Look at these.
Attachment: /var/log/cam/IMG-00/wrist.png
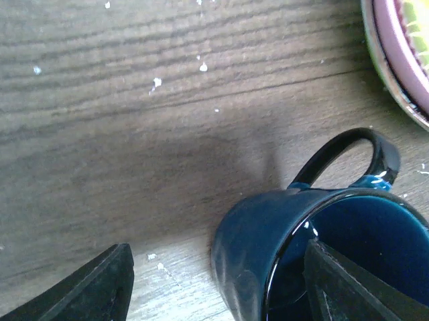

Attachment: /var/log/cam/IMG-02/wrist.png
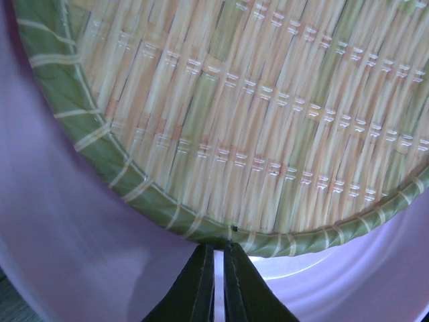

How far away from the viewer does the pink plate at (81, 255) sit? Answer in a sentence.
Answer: The camera sees the pink plate at (81, 255) at a depth of 3.2in.
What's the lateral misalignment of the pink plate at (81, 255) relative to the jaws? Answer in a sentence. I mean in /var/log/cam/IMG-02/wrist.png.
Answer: The off-center distance of the pink plate at (81, 255) from the gripper centerline is 1.7in to the left.
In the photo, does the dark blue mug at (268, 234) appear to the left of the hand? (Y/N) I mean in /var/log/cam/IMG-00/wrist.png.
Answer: N
